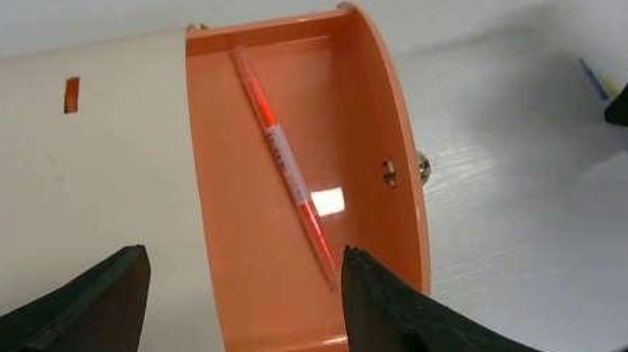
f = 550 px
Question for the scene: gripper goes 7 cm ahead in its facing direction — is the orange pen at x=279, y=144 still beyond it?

Yes.

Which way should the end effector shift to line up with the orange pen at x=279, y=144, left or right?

Right.

